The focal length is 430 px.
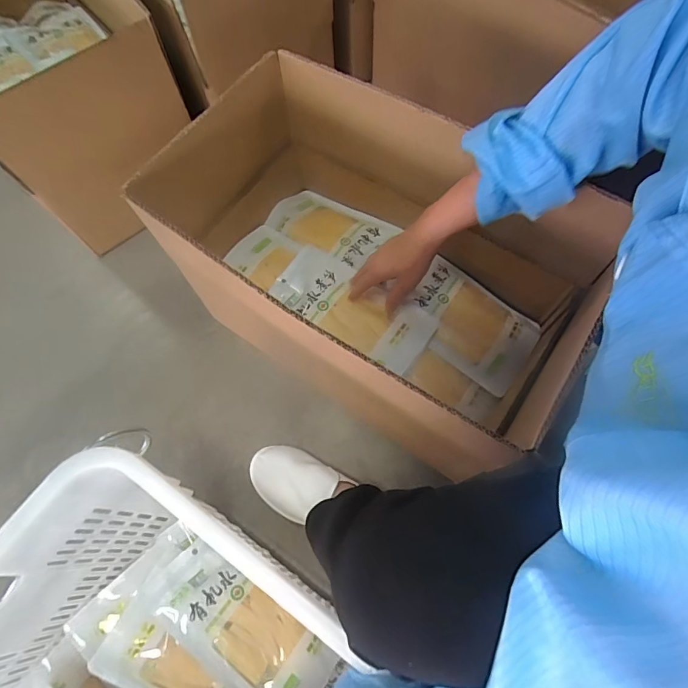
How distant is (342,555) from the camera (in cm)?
32.7

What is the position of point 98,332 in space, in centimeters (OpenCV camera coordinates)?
(-49.5, -2.4, 86.8)

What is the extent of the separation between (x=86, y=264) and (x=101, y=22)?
0.500 metres

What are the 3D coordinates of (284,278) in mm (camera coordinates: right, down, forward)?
(-95, -105, 686)

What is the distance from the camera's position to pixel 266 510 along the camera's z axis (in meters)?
0.703

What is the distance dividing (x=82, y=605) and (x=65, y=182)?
2.104ft

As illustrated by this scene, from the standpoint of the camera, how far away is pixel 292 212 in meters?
0.782

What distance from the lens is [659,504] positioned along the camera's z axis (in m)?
0.154

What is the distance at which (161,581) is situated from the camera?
1.857 ft

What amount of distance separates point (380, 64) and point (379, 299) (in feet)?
2.254

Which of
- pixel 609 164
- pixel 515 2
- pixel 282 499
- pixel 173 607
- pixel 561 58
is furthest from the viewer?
pixel 561 58

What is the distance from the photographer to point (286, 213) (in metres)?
0.779

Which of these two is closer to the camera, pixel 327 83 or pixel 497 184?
pixel 497 184

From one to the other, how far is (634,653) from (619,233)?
47.8cm

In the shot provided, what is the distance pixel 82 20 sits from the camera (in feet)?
2.883

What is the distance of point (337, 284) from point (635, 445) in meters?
0.528

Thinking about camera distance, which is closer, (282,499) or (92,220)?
(282,499)

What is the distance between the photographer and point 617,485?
0.562ft

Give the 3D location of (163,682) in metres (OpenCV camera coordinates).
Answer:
(-0.224, 0.419, 0.534)

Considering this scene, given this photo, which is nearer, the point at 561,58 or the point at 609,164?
the point at 609,164

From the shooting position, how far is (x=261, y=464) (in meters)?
0.675

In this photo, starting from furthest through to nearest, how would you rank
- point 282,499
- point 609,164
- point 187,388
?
point 187,388 → point 282,499 → point 609,164

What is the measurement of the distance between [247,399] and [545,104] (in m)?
0.591
